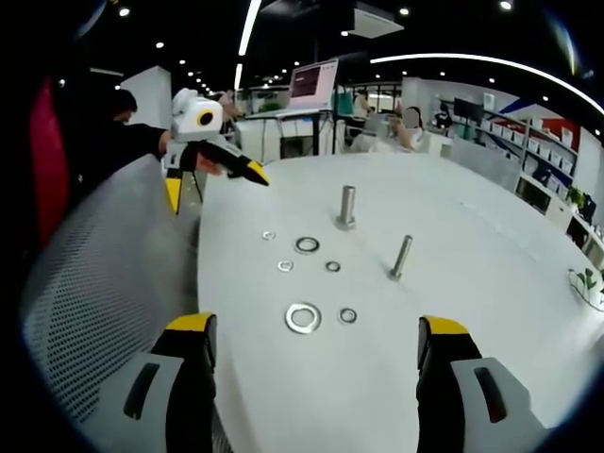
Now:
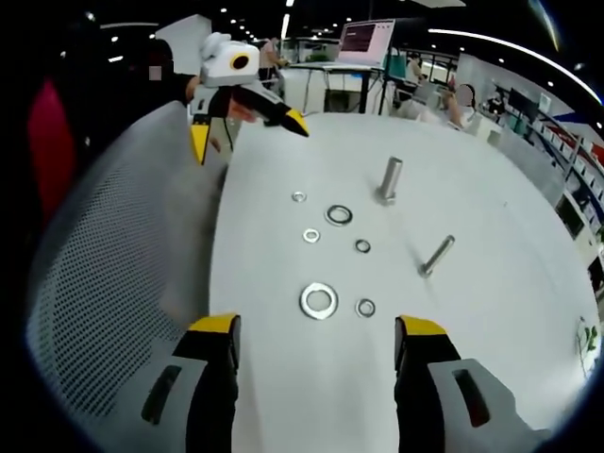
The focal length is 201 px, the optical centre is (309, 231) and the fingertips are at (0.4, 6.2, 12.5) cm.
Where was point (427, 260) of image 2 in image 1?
[393, 265]
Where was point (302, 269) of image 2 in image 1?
[282, 294]
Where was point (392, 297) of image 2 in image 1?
[370, 303]
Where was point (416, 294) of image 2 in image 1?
[391, 296]
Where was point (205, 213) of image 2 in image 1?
[184, 266]
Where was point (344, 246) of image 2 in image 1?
[317, 269]
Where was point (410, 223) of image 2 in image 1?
[372, 239]
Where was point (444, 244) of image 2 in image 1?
[404, 245]
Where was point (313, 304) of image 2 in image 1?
[298, 321]
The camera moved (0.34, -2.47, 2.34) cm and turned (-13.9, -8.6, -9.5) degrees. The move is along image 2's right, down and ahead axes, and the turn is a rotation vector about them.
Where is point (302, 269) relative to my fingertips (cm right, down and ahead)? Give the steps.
Match in image 1: (282, 294)
Lens distortion: too large to triangulate
Depth ≈ 19.7 cm
Right of the camera = (x − centre x) × depth / focal length = (302 − 309) × 19.7 / 201 = -0.7 cm
Down from the camera = (y − centre y) × depth / focal length = (269 − 231) × 19.7 / 201 = 3.7 cm
Offset = (right, down, depth) − fingertips = (-0.7, 3.7, 19.7) − (0.4, 6.2, 12.5) = (-1.1, -2.5, 7.2) cm
Is that point where the fingertips would close? no
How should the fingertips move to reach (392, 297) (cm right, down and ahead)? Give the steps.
Match in image 1: (370, 303)
Lens distortion: small
Corrected for the turn = (370, 303) rotated by (13.9, 8.6, 9.5) degrees = (391, 265)
Parallax in y = 265 − 297 = -32 px
Pixels from centre = 265 − 231 = 34 px
Depth = (focal length × move down − pixels from centre × move ahead) / parallax = (201 × (-2.47) − 34 × 2.34) / (-32) = (-496.47 − 79.56) / (-32) = -576.03 / (-32) = 18.0 cm
Right of the camera ≈ 8.2 cm
Down from the camera ≈ 6.6 cm
Offset = (right, down, depth) − fingertips = (8.2, 6.6, 18.0) − (0.4, 6.2, 12.5) = (7.8, 0.4, 5.5) cm
Is that point where the fingertips would close? no
